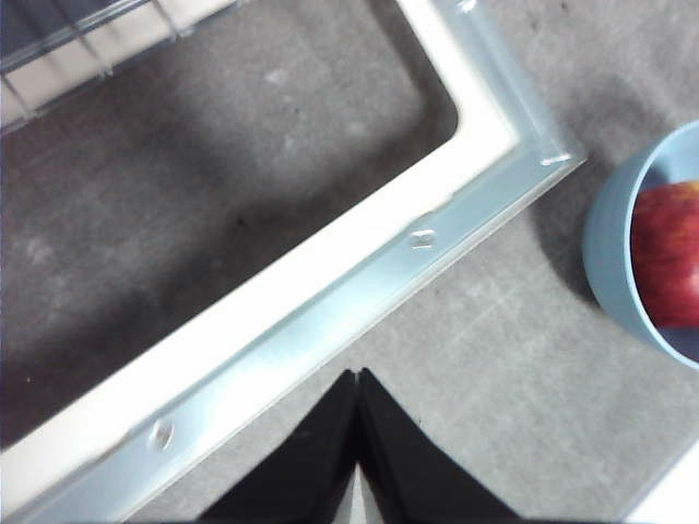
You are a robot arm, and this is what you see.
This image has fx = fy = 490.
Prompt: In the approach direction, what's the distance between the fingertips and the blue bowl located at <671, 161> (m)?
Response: 0.165 m

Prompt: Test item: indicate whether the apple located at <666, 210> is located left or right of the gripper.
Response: right

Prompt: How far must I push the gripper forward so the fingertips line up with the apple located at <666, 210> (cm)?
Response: 11.9 cm

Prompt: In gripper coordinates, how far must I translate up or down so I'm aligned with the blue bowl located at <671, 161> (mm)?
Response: up 28 mm

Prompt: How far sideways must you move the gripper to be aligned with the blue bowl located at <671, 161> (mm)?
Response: right 168 mm

